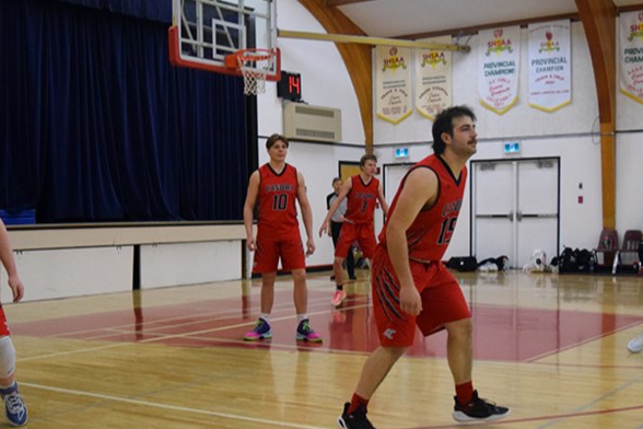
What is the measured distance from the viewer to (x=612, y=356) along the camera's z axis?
725 centimetres

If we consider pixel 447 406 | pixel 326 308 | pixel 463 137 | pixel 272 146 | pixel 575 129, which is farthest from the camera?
pixel 575 129

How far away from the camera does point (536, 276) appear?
17438 millimetres

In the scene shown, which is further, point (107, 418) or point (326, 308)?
point (326, 308)

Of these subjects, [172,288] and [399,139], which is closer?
[172,288]

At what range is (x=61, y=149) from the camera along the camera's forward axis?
47.0 feet

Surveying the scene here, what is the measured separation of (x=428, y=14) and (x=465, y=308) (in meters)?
15.7

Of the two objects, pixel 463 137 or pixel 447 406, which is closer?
pixel 463 137

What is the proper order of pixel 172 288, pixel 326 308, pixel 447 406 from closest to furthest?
pixel 447 406 < pixel 326 308 < pixel 172 288

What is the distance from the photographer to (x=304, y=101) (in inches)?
759

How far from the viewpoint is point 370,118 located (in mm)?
21480

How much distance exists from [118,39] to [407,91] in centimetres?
796

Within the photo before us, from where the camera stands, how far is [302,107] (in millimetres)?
18994

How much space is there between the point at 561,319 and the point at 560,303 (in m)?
1.86

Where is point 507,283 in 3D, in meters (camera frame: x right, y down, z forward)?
(3.33, 1.24, 15.43)

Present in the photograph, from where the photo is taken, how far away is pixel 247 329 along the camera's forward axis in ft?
30.8

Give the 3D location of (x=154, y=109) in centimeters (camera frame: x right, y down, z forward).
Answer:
(-304, -190, 1590)

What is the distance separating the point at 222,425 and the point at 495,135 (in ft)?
51.2

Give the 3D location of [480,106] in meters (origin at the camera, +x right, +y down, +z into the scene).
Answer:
(3.66, -2.47, 20.01)

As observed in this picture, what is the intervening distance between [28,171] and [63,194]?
0.73 meters

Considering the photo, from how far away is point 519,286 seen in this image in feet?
48.9

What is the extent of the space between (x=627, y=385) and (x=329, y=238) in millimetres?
14659

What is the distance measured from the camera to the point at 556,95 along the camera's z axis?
18.9 metres
